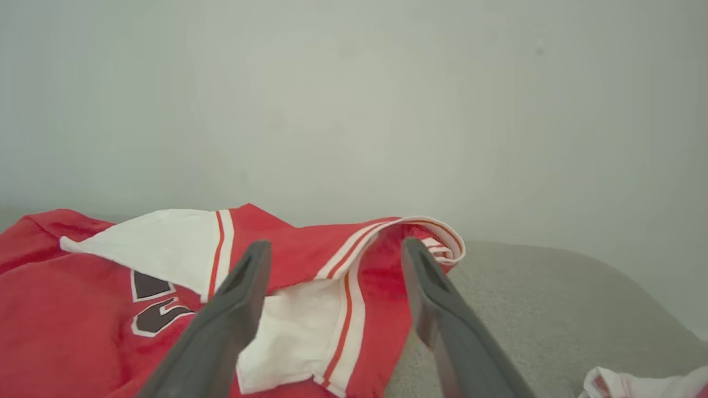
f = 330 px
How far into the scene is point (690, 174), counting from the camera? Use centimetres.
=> approximately 49.3 centimetres
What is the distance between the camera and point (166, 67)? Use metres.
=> approximately 0.452 metres
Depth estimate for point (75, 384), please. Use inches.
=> approximately 5.4 inches
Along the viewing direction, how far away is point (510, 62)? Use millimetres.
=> approximately 448 millimetres
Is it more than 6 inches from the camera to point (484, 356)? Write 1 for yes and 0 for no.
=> 0
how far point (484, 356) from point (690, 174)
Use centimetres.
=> approximately 65.0 centimetres
